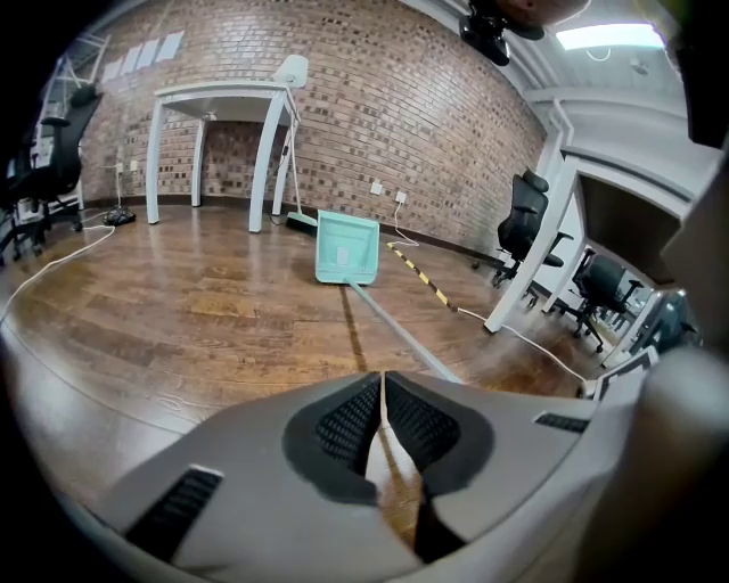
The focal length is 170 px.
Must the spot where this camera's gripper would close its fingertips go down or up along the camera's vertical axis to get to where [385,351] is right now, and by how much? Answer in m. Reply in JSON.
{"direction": "down", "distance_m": 0.097}

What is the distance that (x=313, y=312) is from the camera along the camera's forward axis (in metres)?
0.425

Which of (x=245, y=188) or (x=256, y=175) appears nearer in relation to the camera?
(x=256, y=175)

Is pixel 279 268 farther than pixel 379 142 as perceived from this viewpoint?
No

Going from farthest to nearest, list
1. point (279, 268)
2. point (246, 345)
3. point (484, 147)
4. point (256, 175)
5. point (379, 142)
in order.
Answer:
point (484, 147) → point (379, 142) → point (256, 175) → point (279, 268) → point (246, 345)

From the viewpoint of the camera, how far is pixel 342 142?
1.070 meters

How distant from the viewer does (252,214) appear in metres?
0.723

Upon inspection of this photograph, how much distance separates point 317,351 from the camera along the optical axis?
0.329 meters

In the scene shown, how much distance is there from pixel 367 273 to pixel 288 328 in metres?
0.343

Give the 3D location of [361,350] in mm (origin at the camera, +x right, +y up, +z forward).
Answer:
(-29, -141, 370)

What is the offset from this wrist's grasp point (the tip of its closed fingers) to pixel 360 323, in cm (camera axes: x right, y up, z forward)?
(-4.5, -4.4, 33.4)

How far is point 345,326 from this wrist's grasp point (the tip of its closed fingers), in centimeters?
32.2

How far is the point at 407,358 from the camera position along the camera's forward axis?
0.386m

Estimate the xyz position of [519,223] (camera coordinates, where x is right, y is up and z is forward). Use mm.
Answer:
(1244, 543, 1162)

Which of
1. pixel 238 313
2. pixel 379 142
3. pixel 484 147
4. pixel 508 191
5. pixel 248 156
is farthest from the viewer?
pixel 508 191

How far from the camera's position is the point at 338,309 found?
47.1 centimetres

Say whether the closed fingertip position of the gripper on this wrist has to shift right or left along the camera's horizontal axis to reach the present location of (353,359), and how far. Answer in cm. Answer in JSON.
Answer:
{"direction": "left", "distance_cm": 5.1}

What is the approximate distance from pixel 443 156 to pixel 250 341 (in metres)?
1.903

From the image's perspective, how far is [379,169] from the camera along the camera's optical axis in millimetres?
1260

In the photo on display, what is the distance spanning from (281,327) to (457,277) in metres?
1.069

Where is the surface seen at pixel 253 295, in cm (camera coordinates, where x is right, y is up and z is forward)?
(-32.0, -2.2, 40.0)

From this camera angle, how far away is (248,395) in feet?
0.683

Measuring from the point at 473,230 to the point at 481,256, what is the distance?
1.580 feet

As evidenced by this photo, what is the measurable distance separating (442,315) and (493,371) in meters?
0.258

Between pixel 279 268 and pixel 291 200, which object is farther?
pixel 291 200

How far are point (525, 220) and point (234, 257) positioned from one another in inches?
78.45

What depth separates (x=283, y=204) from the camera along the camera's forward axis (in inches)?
46.92
